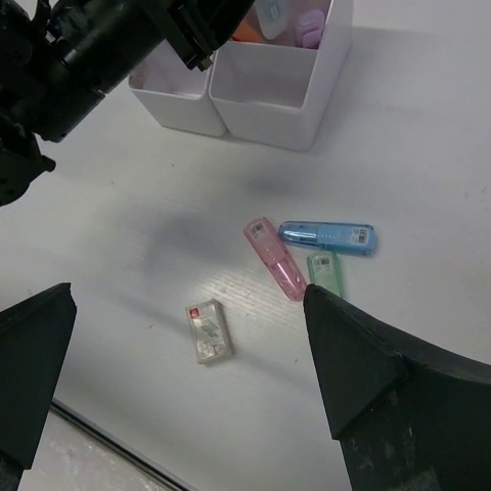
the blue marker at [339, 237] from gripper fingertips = 24.2cm
